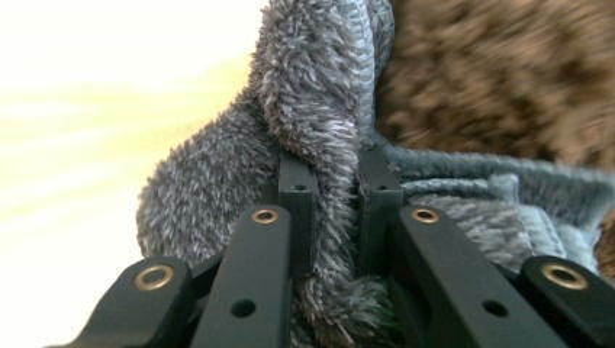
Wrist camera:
<question>what depth is pixel (280, 139) at
I need it in centimeters.</question>
<answer>It's roughly 10.7 cm from the lens.</answer>
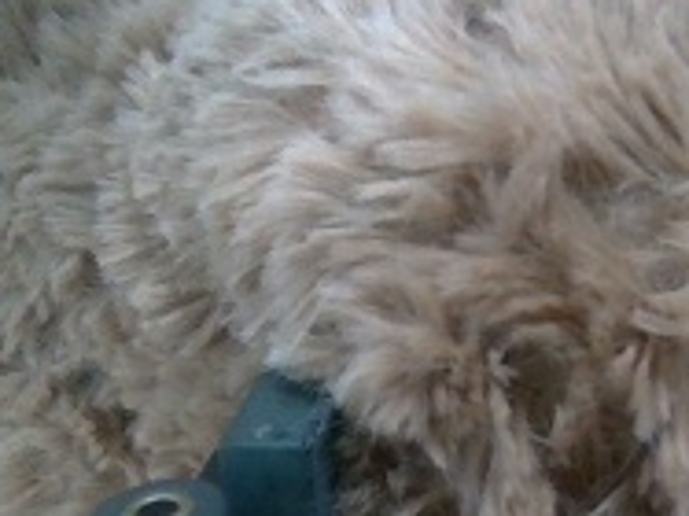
<question>what depth is pixel (318, 127) at
I need it in centimeters.</question>
<answer>It's roughly 8.8 cm from the lens.</answer>
